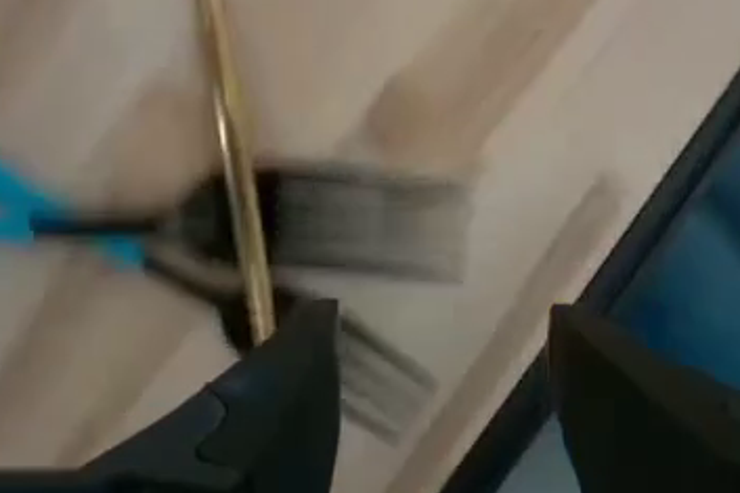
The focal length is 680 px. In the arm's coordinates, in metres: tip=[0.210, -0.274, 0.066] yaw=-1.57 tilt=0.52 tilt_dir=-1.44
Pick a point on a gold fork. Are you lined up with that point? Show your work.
Gold fork: at (235, 156)
Going straight down, the gripper lands at: (291, 223)
Offset right in the image ≈ -0.013 m
Offset up in the image ≈ 0.018 m
Image right, in the arm's axes = (cos(yaw), sin(yaw)) = (cos(-1.57), sin(-1.57)) = (0.001, -1.000)
Image up, in the arm's axes = (-sin(yaw), cos(yaw)) = (1.000, 0.001)
Move = offset right × image right + offset up × image up = -0.013 × (0.001, -1.000) + 0.018 × (1.000, 0.001) = (0.018, 0.013) m
Goal = tip + move = (0.210, -0.274) + (0.018, 0.013) = (0.228, -0.261) m
Distance to move = √(0.018² + 0.013²) = 0.022 m
Lined up (within 0.02 m)? 0.022 ≥ 0.02, so no
